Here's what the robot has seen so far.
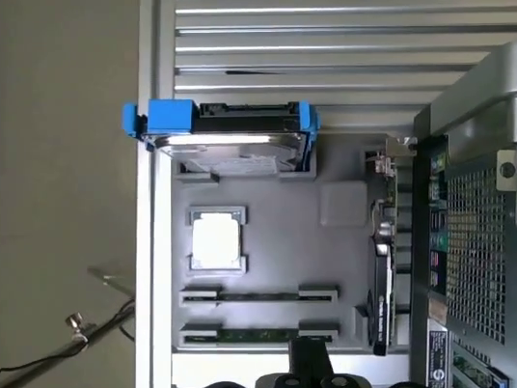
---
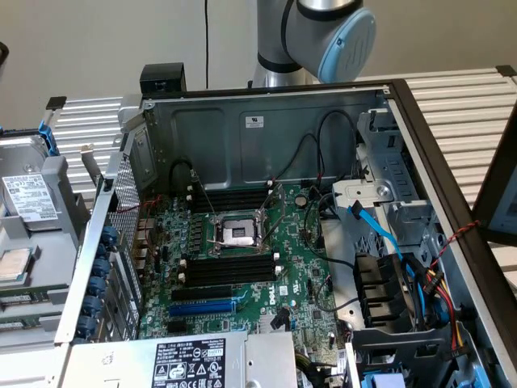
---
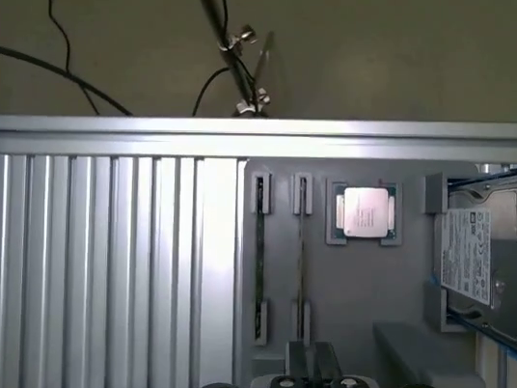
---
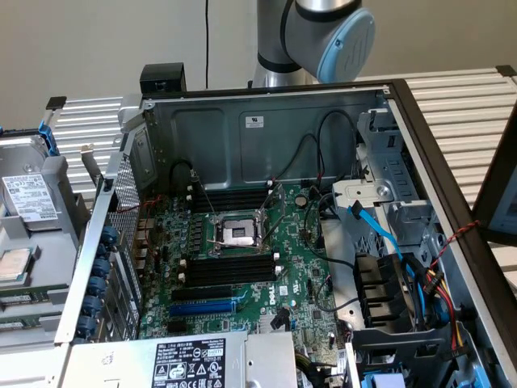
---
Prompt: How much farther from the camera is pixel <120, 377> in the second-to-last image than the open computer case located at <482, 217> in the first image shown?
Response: 93 mm.

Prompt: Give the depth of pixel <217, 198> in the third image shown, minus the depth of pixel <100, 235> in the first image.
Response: -892 mm.

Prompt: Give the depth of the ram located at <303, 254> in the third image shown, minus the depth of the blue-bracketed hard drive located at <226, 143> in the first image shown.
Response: 97 mm.

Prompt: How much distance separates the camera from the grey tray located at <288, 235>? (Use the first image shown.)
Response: 363 mm.

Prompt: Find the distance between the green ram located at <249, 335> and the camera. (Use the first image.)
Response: 349 mm.

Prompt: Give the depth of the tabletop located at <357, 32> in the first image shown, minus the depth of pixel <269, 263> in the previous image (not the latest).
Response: 52 mm.

